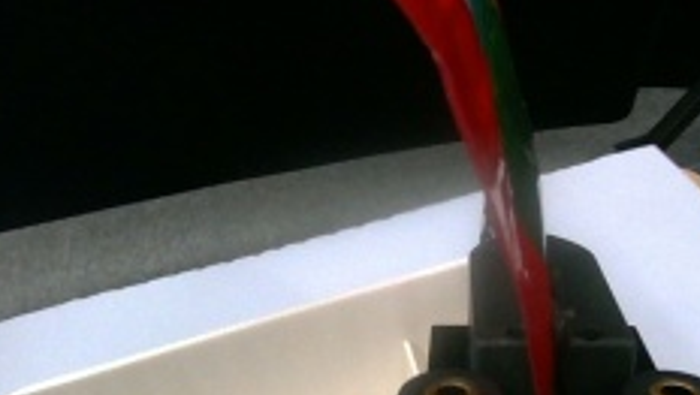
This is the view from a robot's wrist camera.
If I'm looking through this camera, how far away is pixel column 197, row 230, in m? A rough figure will do. Format: JSON
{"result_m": 1.5}
Estimate the camera's range to pixel column 185, row 239. Give it in m. A rough figure will do. Format: JSON
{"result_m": 1.5}
At what distance from the camera does pixel column 638, row 275 appear, in m? A rough figure will do. Format: JSON
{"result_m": 0.4}
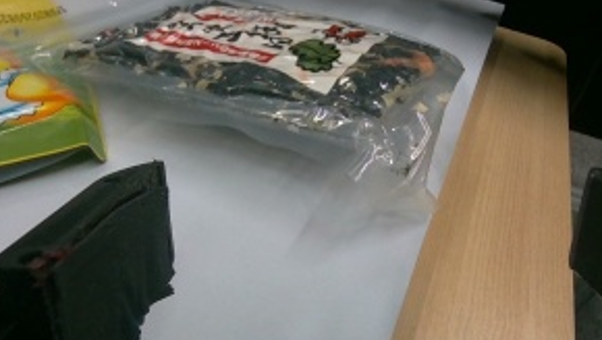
If I'm looking through this camera, how far away is pixel column 561, row 1, in m? A rough figure will do. Format: JSON
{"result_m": 0.4}
Estimate the camera's range to pixel column 46, row 150. Give it in m. A rough figure will do. Format: JSON
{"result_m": 0.2}
At what distance from the camera does pixel column 335, row 92 appear, in m? A rough figure will do. Format: JSON
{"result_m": 0.2}
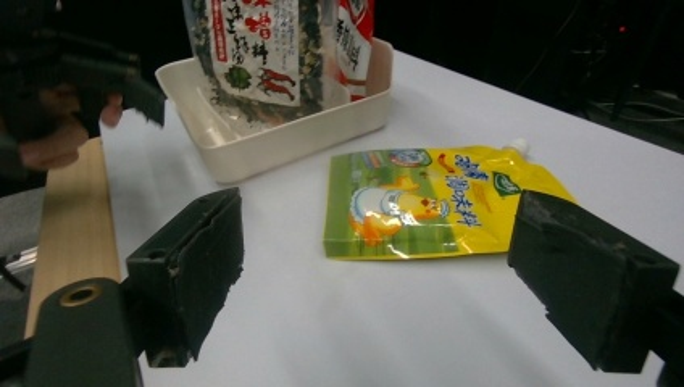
If I'm looking through this camera, how far away is pixel column 439, row 310, in m? A rough figure will do. Format: JSON
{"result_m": 0.2}
Estimate the camera's range to pixel column 544, row 323. Give it in m. A rough figure will do. Format: JSON
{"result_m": 0.2}
At what distance from the camera does pixel column 512, row 329 appear, in m? A rough figure will do. Format: JSON
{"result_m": 0.2}
